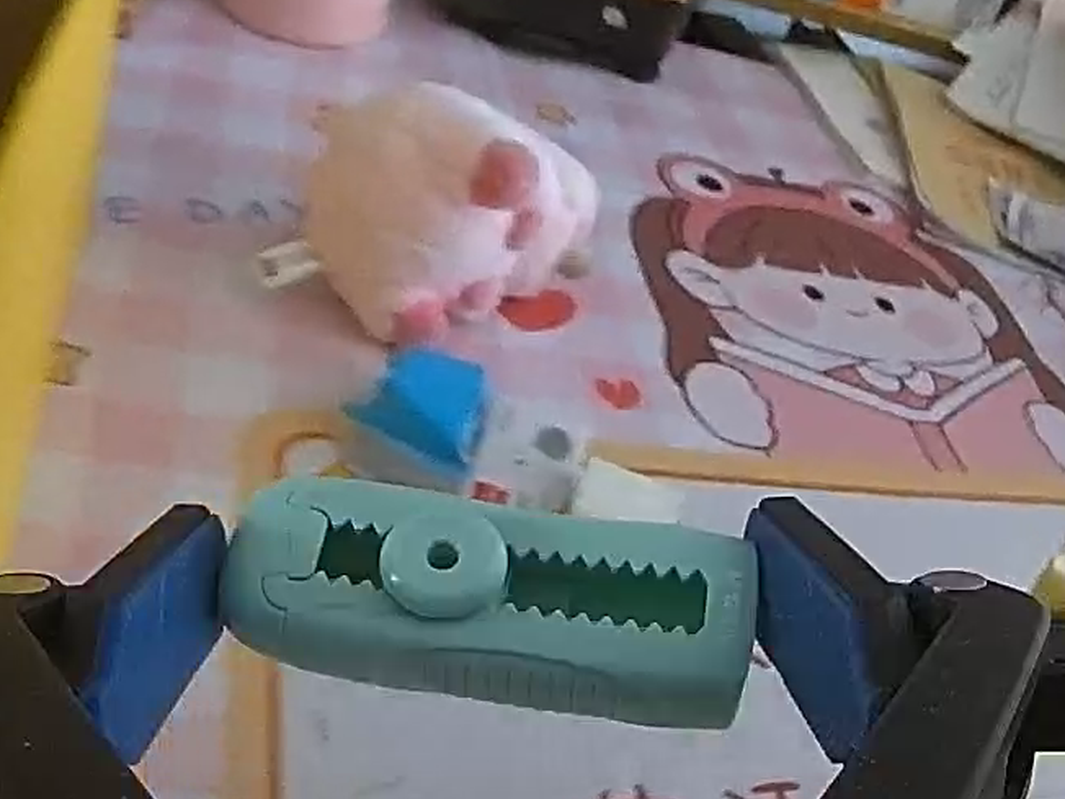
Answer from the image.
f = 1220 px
### For an observer way out past the pink plush toy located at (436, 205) and the teal cutter, facing the camera, which would be the foreground object, the teal cutter or the pink plush toy?
the pink plush toy

### With only the camera's flash lighting them and equally reflective surfaces, which should I tell someone will look dimmer, the teal cutter or the pink plush toy?
the pink plush toy

### For a loop over y counting up from 0 in top-left-origin pixel coordinates, which is reached first, the teal cutter or the pink plush toy?
the pink plush toy

### When a scanner sweeps this picture from top to bottom, does it reach the teal cutter later than the pink plush toy?
yes

